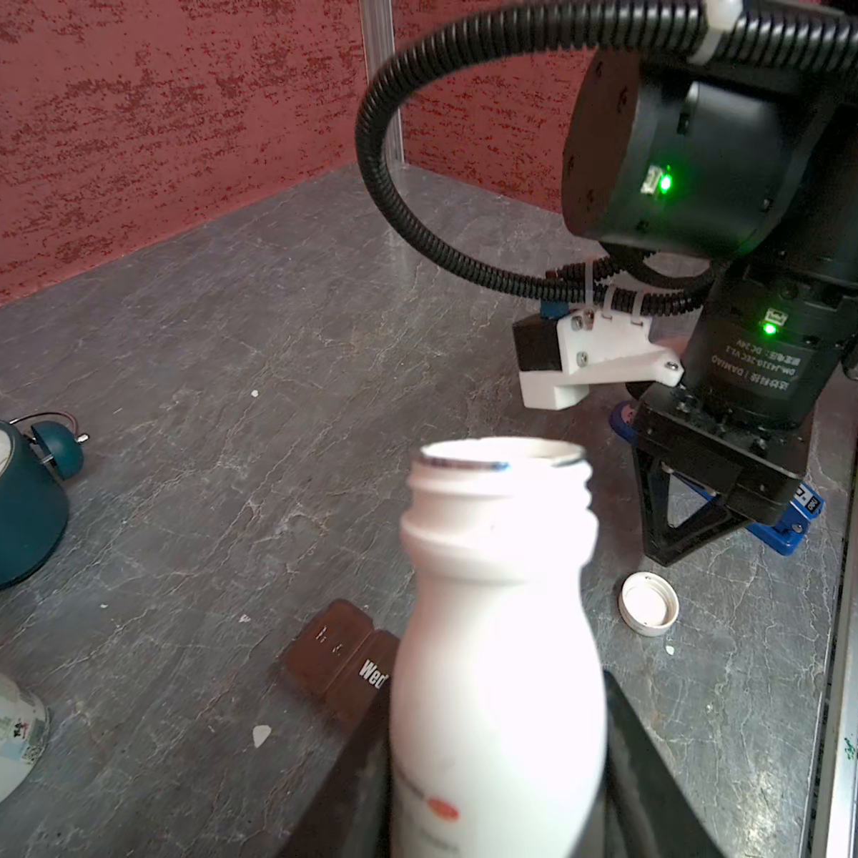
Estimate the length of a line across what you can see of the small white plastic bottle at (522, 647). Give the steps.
Physical size ≈ 2.9 cm
Opposite edges: (399, 647), (595, 647)
Size in the image = 595 - 399 = 196 px
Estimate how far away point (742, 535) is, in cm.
32.6
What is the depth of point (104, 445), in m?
0.35
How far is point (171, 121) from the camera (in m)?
0.53
